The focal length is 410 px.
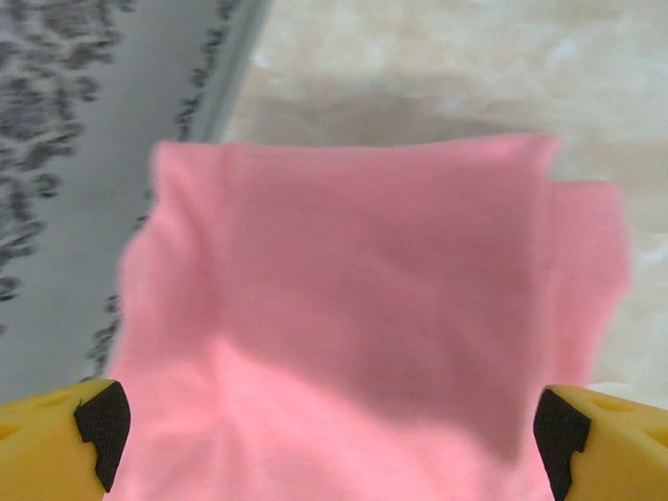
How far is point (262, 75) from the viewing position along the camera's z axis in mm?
248

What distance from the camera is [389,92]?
8.77 inches

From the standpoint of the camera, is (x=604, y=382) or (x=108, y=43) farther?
(x=108, y=43)

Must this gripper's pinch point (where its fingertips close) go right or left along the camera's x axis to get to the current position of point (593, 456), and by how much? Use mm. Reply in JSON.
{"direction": "right", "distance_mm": 48}

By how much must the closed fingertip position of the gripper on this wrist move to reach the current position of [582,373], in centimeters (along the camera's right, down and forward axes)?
(10.4, 1.5, 7.3)

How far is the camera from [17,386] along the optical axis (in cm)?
23.2

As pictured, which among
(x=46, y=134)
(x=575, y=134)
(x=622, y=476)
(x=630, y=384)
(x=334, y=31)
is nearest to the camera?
(x=622, y=476)

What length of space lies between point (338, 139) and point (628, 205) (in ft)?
0.46

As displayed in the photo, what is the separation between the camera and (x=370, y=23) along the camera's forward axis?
23.5 cm

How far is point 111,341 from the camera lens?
0.28 meters

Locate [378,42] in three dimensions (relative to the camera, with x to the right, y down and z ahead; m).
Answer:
(0.029, -0.120, 0.231)

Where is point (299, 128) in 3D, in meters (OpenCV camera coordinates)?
(-0.016, -0.071, 0.233)

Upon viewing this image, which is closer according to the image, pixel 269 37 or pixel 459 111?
pixel 459 111

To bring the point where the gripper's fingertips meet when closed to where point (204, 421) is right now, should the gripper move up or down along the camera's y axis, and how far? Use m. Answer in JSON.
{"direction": "down", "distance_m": 0.030}

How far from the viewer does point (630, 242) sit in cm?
17.7

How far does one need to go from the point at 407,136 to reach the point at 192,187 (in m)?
0.12

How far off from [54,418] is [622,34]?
264 millimetres

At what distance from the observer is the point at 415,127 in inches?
8.44

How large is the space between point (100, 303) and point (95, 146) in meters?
0.10

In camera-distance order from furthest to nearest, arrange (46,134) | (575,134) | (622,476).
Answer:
1. (46,134)
2. (575,134)
3. (622,476)

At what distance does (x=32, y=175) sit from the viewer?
213 millimetres

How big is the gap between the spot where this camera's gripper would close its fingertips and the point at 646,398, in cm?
14.8

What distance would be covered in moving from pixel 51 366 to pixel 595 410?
0.925 ft

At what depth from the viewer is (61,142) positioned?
0.22 metres

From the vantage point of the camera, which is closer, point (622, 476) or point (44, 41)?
point (622, 476)

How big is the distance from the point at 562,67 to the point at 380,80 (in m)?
0.09

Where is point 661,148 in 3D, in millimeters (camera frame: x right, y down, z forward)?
(149, -47, 181)
